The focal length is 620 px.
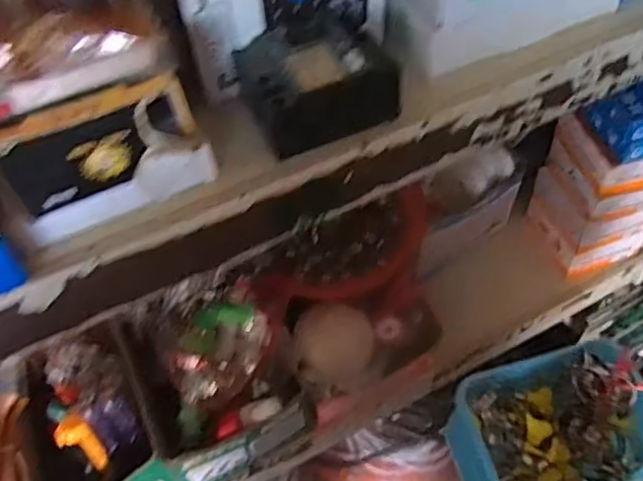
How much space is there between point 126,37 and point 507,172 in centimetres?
56.4

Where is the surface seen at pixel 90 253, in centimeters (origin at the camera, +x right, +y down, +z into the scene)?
(-11.7, 0.7, 31.5)

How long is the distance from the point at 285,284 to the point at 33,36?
41.7 centimetres

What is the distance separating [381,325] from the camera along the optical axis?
0.652 m

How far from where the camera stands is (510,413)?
0.554 metres

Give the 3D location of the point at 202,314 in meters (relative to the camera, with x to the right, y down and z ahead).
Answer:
(-0.114, 0.071, 0.597)

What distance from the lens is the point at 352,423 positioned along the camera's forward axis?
68.1cm

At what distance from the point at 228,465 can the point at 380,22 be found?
18.19 inches

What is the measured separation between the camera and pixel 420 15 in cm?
36.1

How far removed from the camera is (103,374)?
0.585 meters

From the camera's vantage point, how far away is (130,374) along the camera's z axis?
1.883 feet

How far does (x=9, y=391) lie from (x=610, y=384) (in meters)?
0.547

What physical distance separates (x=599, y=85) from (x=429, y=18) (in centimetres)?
13.9

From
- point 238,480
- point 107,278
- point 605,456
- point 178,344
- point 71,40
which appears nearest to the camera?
point 71,40

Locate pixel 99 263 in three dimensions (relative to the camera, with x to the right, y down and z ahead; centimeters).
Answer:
(-11.3, 1.2, 31.6)

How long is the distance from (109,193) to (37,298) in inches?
2.46

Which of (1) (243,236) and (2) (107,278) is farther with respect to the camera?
(1) (243,236)

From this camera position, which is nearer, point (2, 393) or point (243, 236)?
point (243, 236)

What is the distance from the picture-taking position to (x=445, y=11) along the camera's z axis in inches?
13.52

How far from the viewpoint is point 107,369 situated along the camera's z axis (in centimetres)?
59.4

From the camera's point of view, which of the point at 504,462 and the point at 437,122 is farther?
the point at 504,462

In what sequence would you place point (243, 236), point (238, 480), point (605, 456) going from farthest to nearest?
point (238, 480) > point (605, 456) > point (243, 236)

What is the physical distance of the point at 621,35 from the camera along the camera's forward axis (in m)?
0.385
